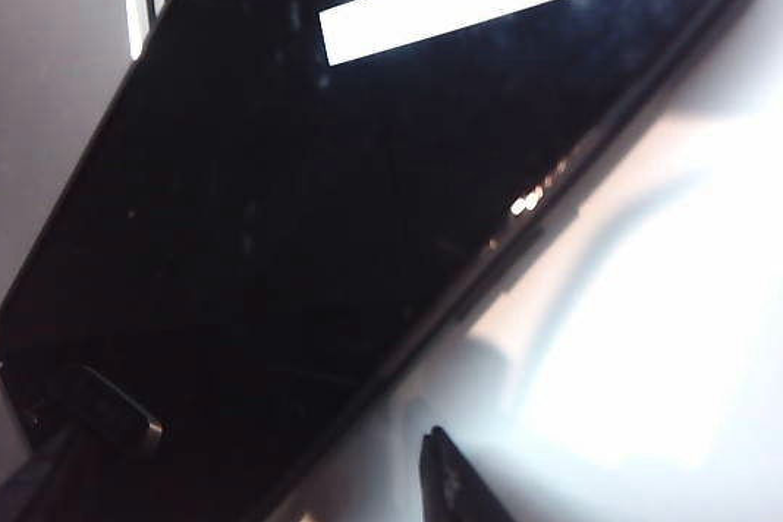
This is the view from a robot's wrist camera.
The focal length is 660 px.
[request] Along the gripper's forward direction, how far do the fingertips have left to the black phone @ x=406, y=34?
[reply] 3.0cm
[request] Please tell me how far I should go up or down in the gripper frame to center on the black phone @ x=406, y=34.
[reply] up by 5.2cm
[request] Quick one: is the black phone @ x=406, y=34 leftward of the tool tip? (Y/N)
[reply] N
